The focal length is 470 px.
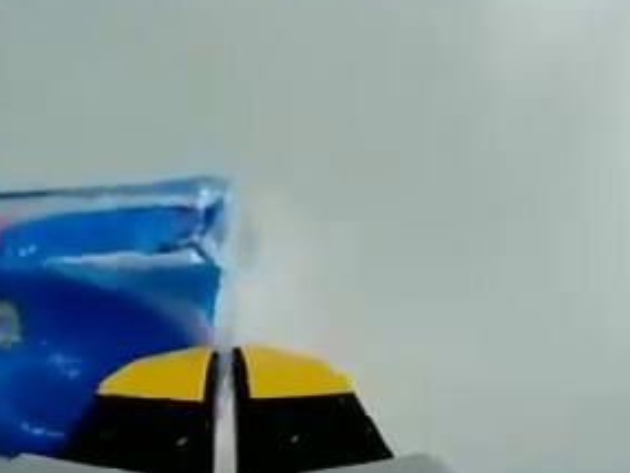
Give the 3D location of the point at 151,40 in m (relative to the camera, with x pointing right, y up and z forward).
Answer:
(-0.087, 0.106, 0.228)

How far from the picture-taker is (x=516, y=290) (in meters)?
0.163

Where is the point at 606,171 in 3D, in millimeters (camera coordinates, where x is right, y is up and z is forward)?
(140, 21, 190)

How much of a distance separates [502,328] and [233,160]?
0.124 m

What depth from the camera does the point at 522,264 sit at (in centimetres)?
16.8

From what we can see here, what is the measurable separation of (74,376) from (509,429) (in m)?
0.140

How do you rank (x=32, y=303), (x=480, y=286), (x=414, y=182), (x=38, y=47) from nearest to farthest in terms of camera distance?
(x=32, y=303), (x=480, y=286), (x=414, y=182), (x=38, y=47)

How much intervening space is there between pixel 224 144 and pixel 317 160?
4.0 cm

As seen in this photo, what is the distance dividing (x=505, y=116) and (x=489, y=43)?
5.5cm

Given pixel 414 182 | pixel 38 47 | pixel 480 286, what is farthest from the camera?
pixel 38 47

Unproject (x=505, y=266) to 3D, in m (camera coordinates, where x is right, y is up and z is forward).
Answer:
(0.072, -0.014, 0.168)

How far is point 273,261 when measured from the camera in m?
0.167

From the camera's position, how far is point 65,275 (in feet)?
0.429

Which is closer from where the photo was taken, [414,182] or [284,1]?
[414,182]

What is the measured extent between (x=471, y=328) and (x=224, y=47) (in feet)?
0.585

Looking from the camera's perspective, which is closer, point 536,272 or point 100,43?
point 536,272

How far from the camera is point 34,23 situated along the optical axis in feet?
0.787

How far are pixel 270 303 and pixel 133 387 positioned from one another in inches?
2.99

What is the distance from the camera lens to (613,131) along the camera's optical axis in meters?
0.203

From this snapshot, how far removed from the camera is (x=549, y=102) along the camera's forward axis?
0.210 metres

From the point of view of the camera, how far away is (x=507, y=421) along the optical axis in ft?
0.459

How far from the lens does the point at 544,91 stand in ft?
0.704

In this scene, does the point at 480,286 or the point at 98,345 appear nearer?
the point at 98,345
